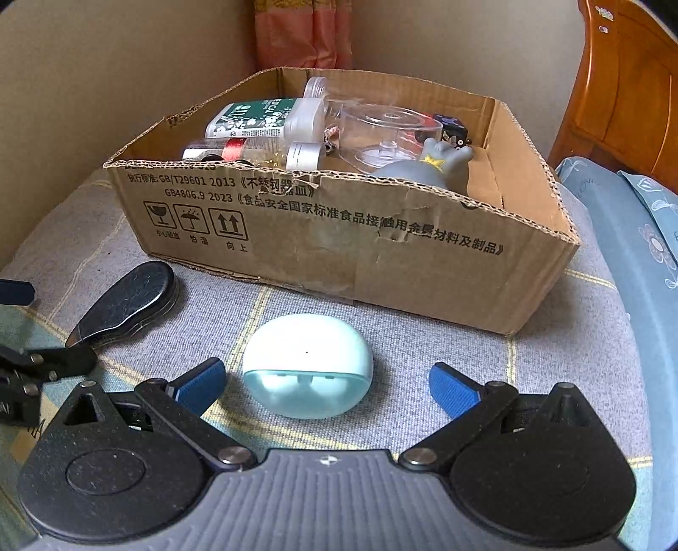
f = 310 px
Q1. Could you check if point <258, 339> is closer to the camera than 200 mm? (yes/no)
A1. Yes

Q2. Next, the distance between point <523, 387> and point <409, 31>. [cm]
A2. Approximately 100.8 cm

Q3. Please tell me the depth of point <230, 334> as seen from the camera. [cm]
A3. Approximately 16.3 cm

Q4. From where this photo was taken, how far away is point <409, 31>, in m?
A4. Approximately 0.689 m

